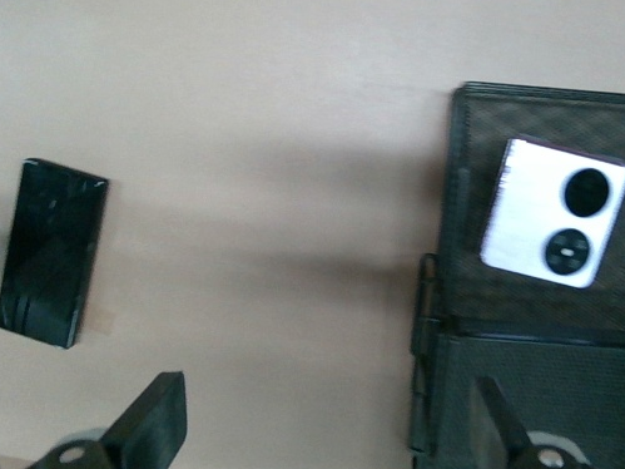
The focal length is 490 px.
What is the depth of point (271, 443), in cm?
44.3
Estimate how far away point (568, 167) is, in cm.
30.3
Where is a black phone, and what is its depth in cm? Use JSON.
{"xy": [50, 251], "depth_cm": 41.2}
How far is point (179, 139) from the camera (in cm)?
39.9
